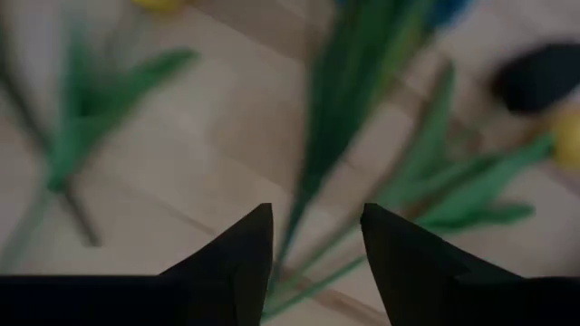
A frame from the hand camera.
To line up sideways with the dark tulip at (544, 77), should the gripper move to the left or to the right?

right

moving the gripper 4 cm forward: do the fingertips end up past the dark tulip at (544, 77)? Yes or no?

no

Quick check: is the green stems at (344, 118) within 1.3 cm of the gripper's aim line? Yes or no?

no

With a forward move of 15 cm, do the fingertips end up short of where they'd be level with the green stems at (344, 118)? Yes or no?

no

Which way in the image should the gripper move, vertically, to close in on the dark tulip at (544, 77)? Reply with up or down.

up

